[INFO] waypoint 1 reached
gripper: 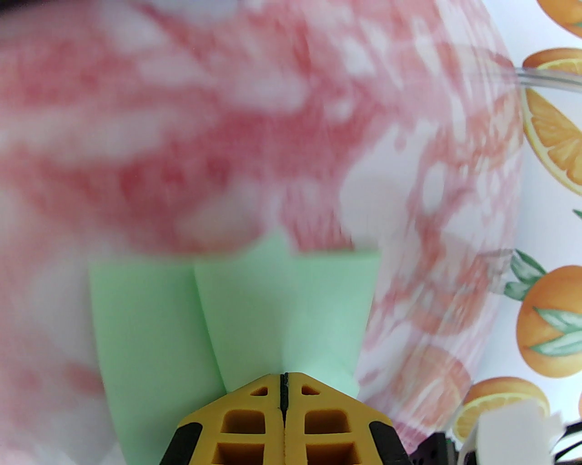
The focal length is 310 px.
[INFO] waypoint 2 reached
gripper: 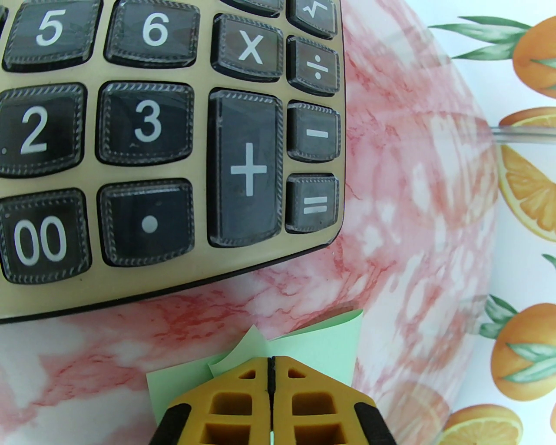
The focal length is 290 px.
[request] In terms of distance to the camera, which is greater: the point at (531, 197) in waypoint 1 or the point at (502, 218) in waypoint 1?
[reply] point at (531, 197) in waypoint 1
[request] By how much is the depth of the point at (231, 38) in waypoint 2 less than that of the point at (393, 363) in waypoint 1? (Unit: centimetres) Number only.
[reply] 9.8
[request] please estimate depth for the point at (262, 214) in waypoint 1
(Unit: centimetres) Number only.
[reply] 7.6
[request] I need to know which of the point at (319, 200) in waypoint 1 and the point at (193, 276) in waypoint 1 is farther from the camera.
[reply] point at (319, 200) in waypoint 1
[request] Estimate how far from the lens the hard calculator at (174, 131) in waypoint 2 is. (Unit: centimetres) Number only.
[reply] 5.1
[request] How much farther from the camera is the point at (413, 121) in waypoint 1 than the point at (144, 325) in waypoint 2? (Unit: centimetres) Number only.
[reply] 4.8
